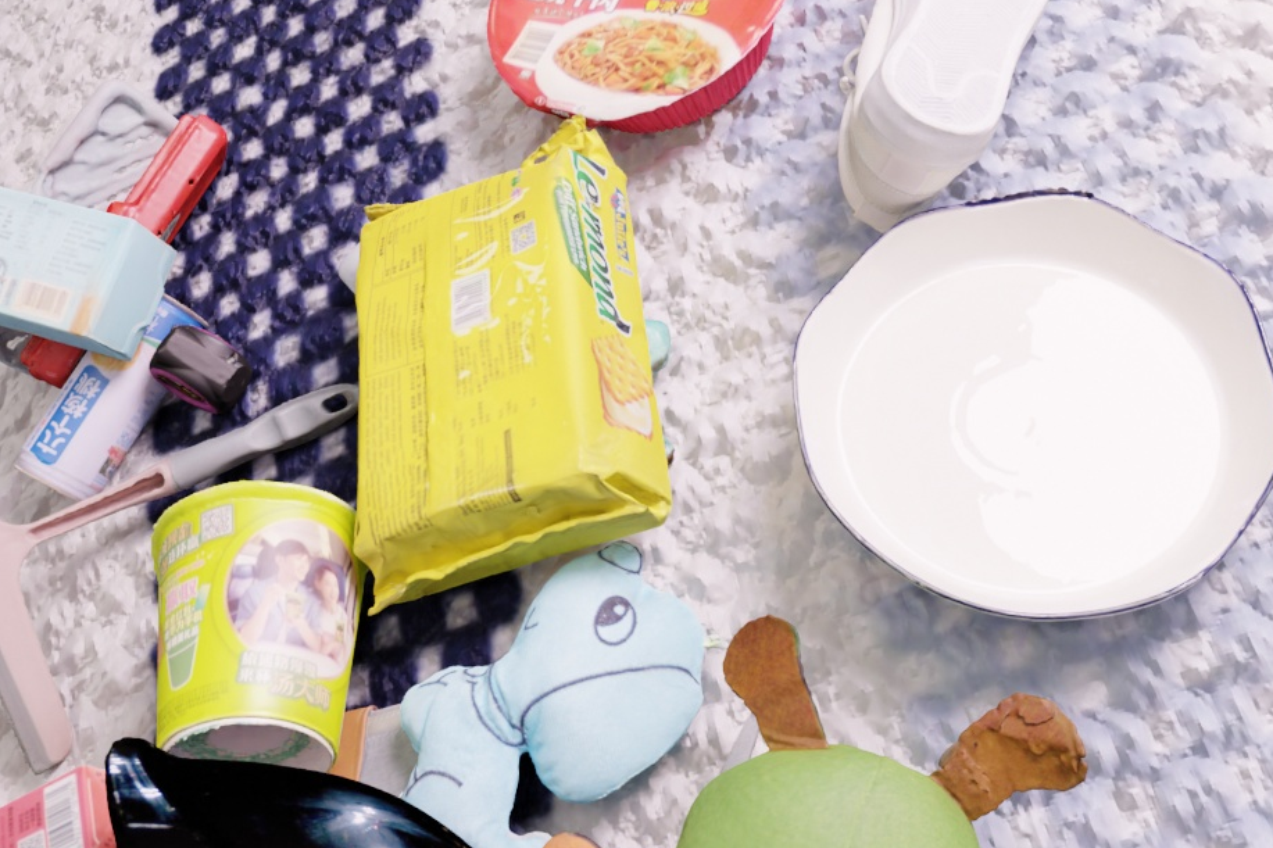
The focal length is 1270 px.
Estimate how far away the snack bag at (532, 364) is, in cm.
65.4
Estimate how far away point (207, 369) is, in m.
0.75
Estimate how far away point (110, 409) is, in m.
0.76
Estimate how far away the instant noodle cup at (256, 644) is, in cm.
61.6
